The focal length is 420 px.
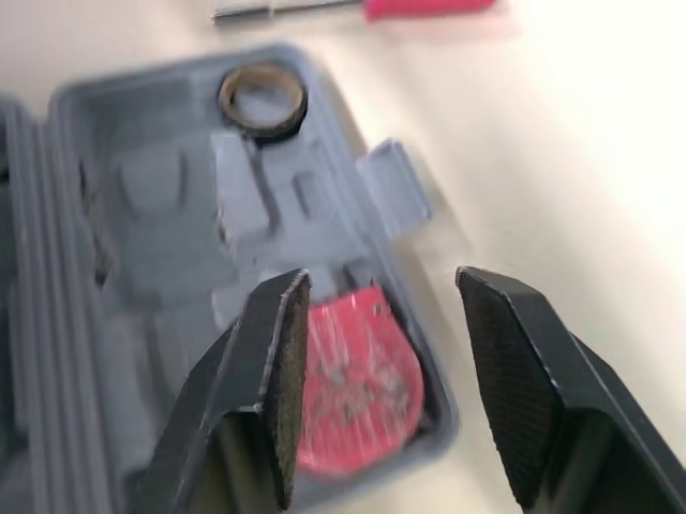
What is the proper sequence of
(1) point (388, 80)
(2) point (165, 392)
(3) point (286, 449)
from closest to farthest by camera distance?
(3) point (286, 449) < (2) point (165, 392) < (1) point (388, 80)

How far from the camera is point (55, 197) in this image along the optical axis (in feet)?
0.555

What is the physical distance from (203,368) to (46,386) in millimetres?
120

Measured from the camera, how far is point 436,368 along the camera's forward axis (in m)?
0.155

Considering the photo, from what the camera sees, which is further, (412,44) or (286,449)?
(412,44)

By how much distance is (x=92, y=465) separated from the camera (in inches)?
5.37

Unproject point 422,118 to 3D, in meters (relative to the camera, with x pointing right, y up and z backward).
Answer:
(0.044, 0.075, -0.229)

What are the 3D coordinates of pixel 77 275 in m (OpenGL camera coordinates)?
(-0.100, -0.008, -0.157)

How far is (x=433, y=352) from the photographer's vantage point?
0.515 feet

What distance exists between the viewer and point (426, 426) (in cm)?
15.0

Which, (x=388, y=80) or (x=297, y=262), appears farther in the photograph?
(x=388, y=80)

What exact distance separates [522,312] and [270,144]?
0.513ft

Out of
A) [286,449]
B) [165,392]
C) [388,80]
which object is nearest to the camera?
[286,449]

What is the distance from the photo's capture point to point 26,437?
0.141 m

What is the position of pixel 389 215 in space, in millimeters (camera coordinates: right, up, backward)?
(20, 17, -177)

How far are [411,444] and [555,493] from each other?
0.092 metres

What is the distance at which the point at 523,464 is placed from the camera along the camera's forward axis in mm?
66

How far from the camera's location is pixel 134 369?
0.489ft

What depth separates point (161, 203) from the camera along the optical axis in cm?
18.3

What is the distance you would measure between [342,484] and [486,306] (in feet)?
0.321

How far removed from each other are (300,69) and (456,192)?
99 mm

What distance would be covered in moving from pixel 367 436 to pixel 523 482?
0.084 metres

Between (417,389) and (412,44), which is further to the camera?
(412,44)
